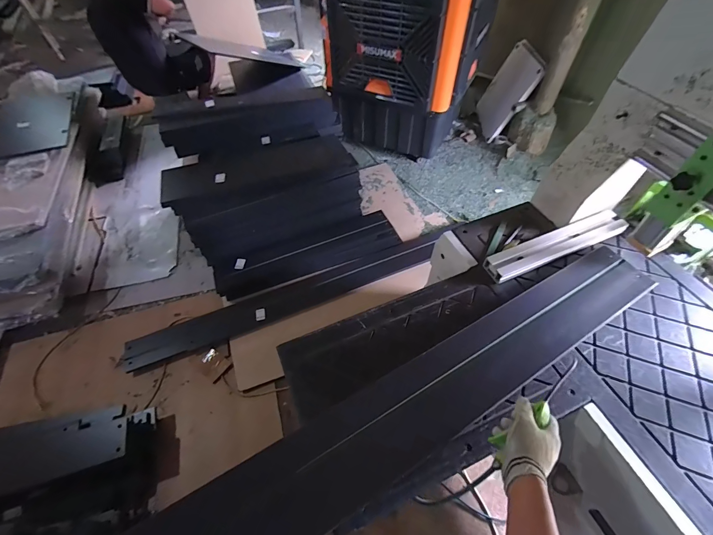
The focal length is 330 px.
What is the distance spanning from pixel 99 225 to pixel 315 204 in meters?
1.375

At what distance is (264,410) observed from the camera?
144.8 centimetres

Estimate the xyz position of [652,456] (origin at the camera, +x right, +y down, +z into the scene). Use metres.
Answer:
(0.593, 0.378, 0.668)

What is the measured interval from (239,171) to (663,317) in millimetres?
1678

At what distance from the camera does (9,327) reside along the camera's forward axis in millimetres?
1536

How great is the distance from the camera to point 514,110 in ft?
7.201

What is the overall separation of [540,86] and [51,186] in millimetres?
2954

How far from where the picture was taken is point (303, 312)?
5.597 ft

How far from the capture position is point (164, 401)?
1.450m

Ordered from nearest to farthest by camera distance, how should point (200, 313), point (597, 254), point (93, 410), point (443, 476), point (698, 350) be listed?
point (443, 476), point (698, 350), point (597, 254), point (93, 410), point (200, 313)

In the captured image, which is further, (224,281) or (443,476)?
(224,281)

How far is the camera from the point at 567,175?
0.951 m

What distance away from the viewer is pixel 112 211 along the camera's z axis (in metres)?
2.097

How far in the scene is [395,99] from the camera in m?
2.051

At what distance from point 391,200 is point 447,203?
355 millimetres

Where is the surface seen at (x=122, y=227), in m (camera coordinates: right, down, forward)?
(-1.424, -0.246, 2.033)

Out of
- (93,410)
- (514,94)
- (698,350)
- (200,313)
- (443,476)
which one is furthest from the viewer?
(514,94)

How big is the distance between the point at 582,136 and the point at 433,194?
124.8 centimetres

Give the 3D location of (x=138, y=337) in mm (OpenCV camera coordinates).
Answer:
(-1040, 333, 1589)

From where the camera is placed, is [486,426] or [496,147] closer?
[486,426]

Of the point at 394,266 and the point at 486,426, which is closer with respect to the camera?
the point at 486,426

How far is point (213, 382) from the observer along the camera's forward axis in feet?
4.904

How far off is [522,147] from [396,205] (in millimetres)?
976
